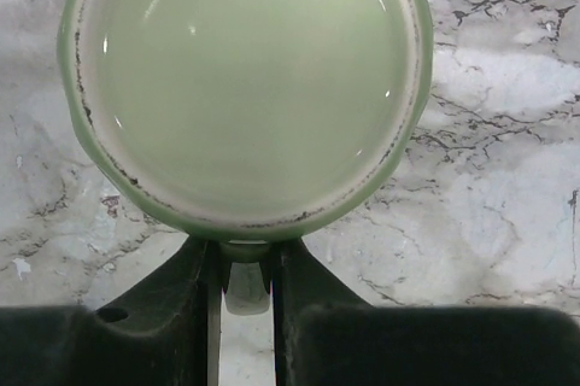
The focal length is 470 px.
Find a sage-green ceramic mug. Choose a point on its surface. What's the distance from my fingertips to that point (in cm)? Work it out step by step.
Where the fingertips would meet: pixel (253, 226), depth ≈ 14.9 cm
Sage-green ceramic mug: pixel (246, 39), depth ≈ 9.2 cm
Forward = object depth - fingertip depth = 9.2 - 14.9 = -5.7 cm
Right of the fingertips ≈ 0.1 cm
Down from the fingertips ≈ -4.4 cm
Total distance = √(forward² + right² + down²) = √((-5.7)² + 0.1² + (-4.4)²) = 7.2 cm
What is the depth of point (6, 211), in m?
0.188
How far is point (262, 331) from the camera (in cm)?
20.5
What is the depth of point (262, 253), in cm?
11.2
